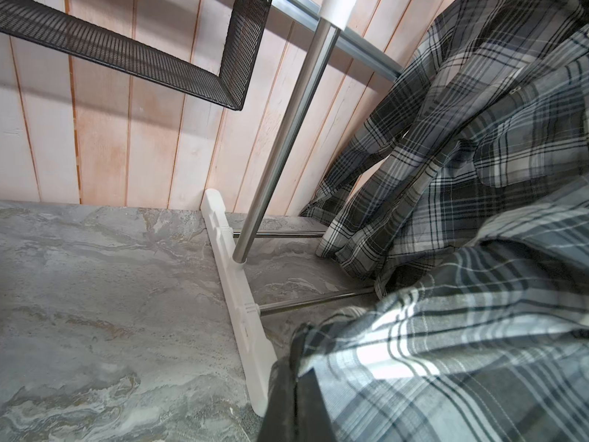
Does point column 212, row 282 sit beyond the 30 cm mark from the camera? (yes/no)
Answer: yes
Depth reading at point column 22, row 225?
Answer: 34.9 cm
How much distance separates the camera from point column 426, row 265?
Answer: 42.2 cm
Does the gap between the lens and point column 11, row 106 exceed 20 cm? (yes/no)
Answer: yes
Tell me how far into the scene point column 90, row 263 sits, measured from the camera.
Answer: 35.0 cm
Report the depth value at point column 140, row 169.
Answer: 42.9 cm
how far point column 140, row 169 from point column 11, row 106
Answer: 15.6 cm
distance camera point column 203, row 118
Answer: 42.1 cm
